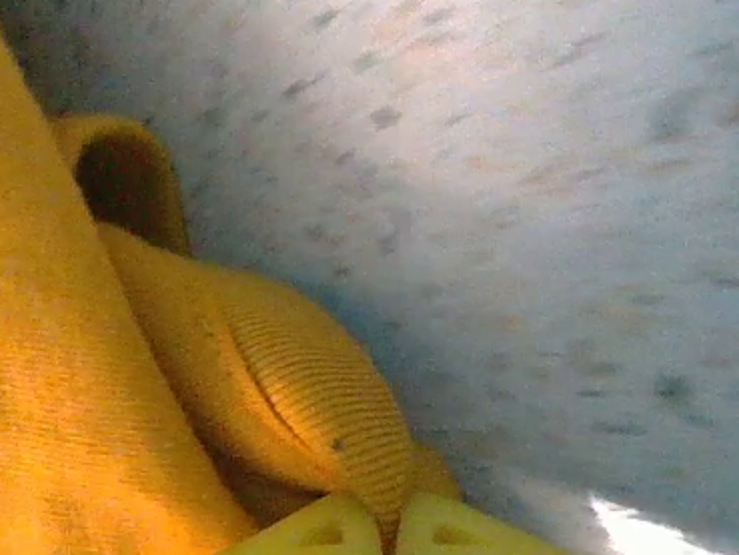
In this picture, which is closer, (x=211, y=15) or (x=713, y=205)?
(x=713, y=205)

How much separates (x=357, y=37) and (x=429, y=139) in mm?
16

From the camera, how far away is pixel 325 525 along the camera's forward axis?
8.3cm

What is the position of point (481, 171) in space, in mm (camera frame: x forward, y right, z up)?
(95, 14, 13)

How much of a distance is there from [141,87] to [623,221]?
0.236ft

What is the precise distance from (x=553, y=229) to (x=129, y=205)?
6.3cm

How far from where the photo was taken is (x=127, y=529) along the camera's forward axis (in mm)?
105

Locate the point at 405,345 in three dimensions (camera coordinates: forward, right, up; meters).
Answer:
(0.107, 0.005, -0.009)

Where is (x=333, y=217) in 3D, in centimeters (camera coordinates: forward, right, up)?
(10.6, -0.5, 0.8)

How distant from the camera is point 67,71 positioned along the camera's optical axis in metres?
0.122

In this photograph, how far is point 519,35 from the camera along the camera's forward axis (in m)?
0.088

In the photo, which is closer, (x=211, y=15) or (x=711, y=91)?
(x=711, y=91)

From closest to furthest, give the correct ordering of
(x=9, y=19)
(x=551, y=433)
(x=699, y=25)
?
(x=699, y=25), (x=551, y=433), (x=9, y=19)

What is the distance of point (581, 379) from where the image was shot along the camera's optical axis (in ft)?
0.315

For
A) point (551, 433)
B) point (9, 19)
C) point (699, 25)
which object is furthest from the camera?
point (9, 19)

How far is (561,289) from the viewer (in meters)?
0.094

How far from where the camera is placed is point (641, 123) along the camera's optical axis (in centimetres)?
8.5

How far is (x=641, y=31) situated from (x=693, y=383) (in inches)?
1.58

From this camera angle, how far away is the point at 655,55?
8.2 centimetres

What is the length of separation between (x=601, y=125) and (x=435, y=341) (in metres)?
0.035

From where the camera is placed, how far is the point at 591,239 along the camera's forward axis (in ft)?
0.298

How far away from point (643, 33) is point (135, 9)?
0.234 ft

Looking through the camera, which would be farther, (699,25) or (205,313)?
(205,313)
